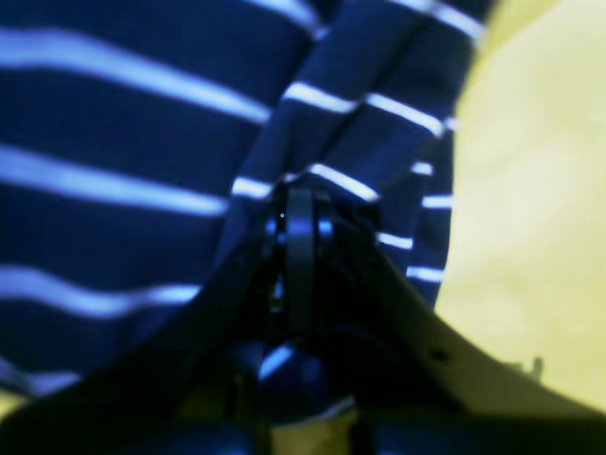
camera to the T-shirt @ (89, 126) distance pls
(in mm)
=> ~134 mm
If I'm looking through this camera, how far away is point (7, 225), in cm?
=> ~14.2 cm
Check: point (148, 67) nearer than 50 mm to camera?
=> no
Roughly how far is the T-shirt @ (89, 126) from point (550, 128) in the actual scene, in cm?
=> ~17.4 cm
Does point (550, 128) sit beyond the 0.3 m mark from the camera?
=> no
